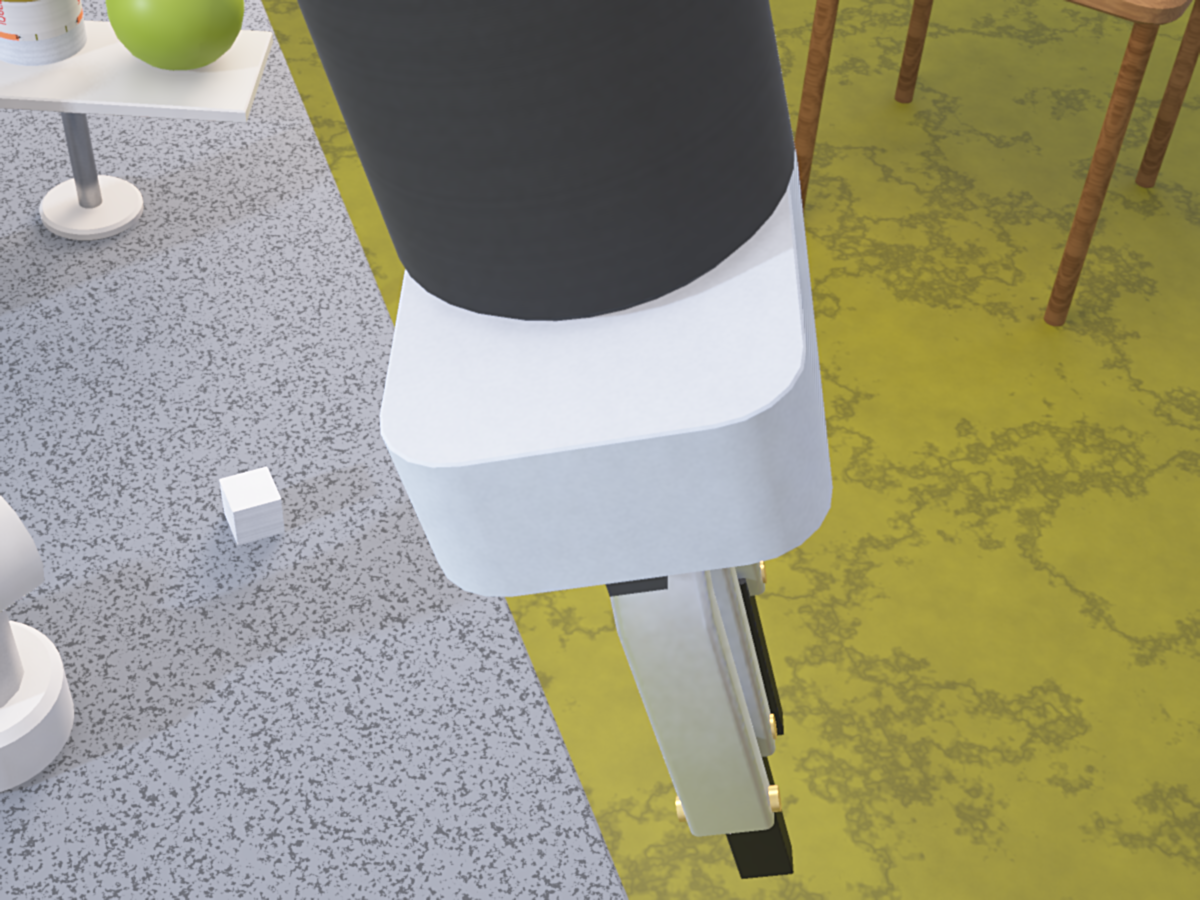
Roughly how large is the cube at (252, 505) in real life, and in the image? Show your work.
Physical size ≈ 3.2 cm
Edges: (243, 473), (261, 538)
Size in pixels = √((261 − 243)² + (538 − 473)²) = 67 px
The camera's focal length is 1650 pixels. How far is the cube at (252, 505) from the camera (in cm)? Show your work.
Depth = focal length × physical size / size in pixels = 1650 × 3.2 / 67 = 78.8 cm
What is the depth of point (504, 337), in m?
0.220
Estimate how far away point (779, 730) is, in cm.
34.8
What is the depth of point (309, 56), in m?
2.502
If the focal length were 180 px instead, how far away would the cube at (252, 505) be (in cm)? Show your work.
Depth = focal length × physical size / size in pixels = 180 × 3.2 / 67 = 8.6 cm
